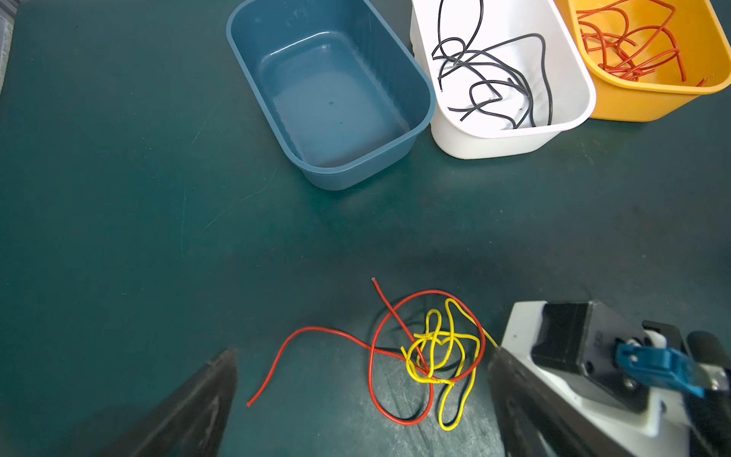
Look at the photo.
(1) Compared with panning right, does panning the camera left carry more or less chance of the yellow tub at column 638, row 102 blocking the middle of the view?
Solution: less
(2) If this photo were rotated 90 degrees clockwise, would the yellow tub at column 638, row 102 end up nearer the bottom or top?
Solution: bottom
